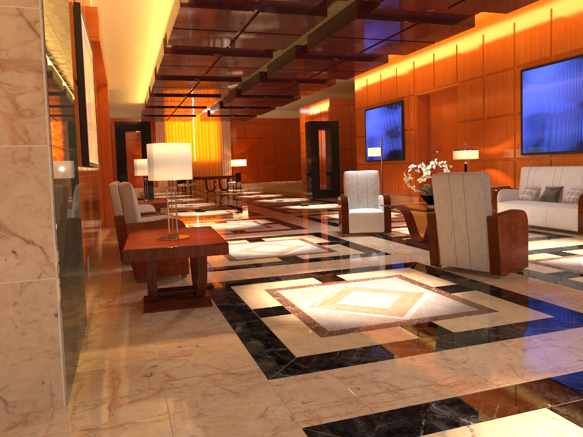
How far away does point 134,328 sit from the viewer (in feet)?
11.3

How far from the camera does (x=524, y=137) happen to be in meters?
8.59

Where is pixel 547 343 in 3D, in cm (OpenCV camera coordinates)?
(148, 84, 291)

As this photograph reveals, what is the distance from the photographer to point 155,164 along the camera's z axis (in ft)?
12.3

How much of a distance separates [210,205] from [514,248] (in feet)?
36.2

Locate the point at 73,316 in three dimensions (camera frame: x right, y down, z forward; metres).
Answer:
(-1.18, 0.64, 2.73)

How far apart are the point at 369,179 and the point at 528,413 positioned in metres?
5.90

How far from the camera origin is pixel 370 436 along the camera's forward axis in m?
1.98

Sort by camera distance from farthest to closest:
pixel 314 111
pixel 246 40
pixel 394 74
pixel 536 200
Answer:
pixel 314 111
pixel 394 74
pixel 246 40
pixel 536 200

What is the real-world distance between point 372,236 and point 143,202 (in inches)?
154

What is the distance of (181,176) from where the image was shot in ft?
12.4

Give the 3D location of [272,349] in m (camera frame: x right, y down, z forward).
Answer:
(-0.11, 0.89, 2.95)

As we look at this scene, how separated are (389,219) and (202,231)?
385 centimetres

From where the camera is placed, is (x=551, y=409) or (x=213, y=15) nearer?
(x=551, y=409)

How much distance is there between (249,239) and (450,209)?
3556 mm

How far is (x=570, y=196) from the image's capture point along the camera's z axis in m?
7.25

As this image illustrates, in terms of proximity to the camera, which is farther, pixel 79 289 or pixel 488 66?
pixel 488 66

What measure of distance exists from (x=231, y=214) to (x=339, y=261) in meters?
6.47

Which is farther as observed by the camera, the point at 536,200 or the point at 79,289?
the point at 536,200

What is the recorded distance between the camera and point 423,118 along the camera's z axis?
11879 millimetres

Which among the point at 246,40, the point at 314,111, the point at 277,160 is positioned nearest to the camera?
the point at 246,40

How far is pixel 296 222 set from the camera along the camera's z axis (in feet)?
31.3

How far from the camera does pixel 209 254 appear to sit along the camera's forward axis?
11.7 feet
